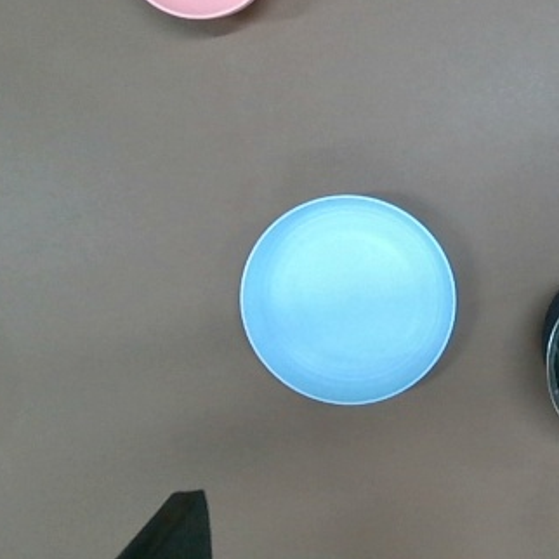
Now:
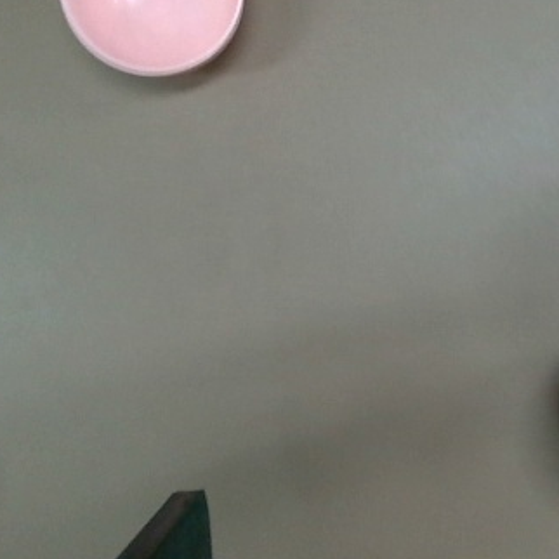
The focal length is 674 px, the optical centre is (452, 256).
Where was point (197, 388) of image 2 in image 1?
[220, 300]
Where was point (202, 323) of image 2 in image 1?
[227, 244]
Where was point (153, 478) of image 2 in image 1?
[180, 376]
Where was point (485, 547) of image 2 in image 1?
[465, 455]
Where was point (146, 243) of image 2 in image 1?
[181, 171]
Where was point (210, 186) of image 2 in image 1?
[239, 123]
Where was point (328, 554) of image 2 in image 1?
[329, 452]
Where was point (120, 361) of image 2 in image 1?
[155, 274]
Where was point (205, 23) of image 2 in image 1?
out of view
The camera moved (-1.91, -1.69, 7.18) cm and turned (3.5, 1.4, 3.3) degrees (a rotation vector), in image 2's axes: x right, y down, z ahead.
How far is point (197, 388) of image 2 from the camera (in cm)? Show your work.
In image 1: (220, 300)
Lens distortion: small
Without the rotation = (220, 300) rotated by (-3.5, -1.4, -3.3) degrees = (204, 356)
Parallax in y = 356 − 388 = -32 px
Pixels from centre = 356 − 256 = 100 px
Depth = (focal length × move down − pixels from centre × move ahead) / parallax = (674 × (-1.69) − 100 × 7.18) / (-32) = (-1139.06 − 718) / (-32) = -1857.06 / (-32) = 58.0 cm
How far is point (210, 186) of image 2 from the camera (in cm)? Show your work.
In image 1: (239, 123)
Lens distortion: small
Without the rotation = (239, 123) rotated by (-3.5, -1.4, -3.3) degrees = (217, 177)
Parallax in y = 177 − 186 = -9 px, too small to triangulate
Estimated depth ≈ 56.8 cm
